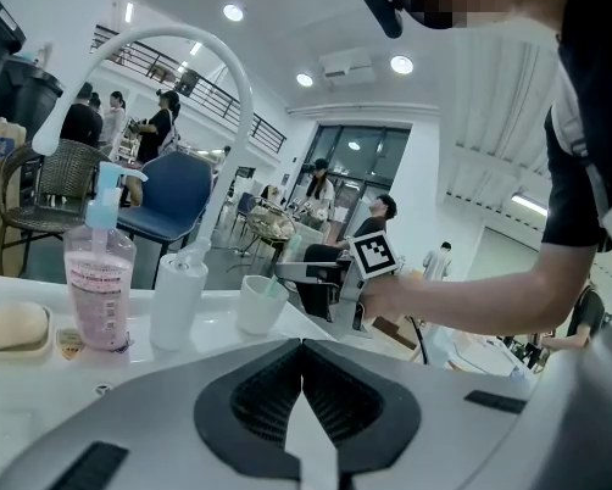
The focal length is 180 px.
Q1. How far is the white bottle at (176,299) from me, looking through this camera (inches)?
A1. 6.6 in

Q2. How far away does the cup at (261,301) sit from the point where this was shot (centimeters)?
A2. 27.0 cm

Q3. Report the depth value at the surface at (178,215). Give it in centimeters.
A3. 92.9 cm

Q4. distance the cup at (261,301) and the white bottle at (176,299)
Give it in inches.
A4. 5.0 in

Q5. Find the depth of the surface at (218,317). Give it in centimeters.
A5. 27.2 cm

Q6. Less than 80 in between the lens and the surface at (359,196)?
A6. no

